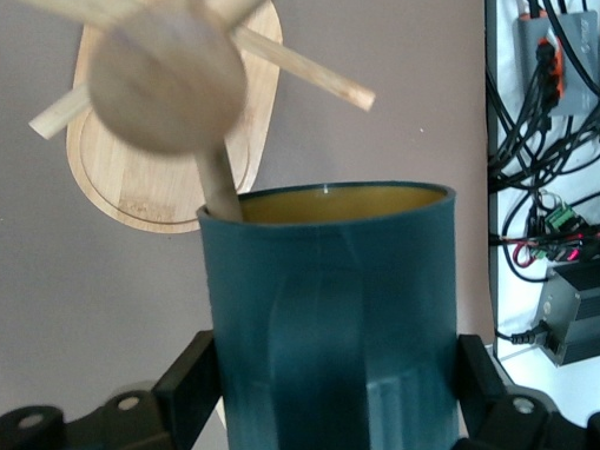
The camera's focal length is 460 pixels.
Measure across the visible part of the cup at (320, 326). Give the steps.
Actual size ~ 6.7 cm
Endpoints: (215, 328), (456, 324)
Apparent size = sqrt((456 - 215)**2 + (328 - 324)**2) = 241 px
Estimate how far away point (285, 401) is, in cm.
9.5
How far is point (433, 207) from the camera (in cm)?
11.6
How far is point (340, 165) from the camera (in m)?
0.409
